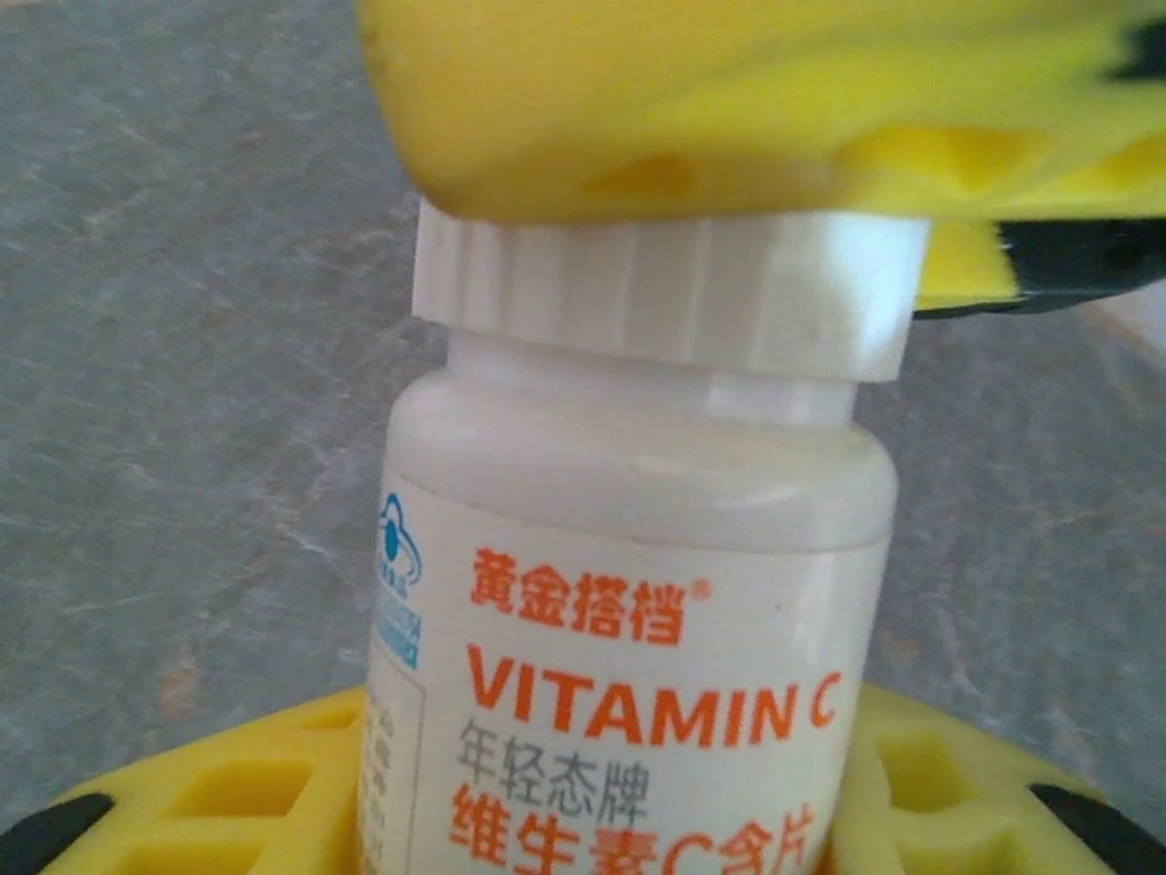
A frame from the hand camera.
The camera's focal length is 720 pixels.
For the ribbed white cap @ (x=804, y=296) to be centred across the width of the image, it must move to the left.
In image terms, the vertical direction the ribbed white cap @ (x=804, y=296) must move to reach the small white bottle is down.
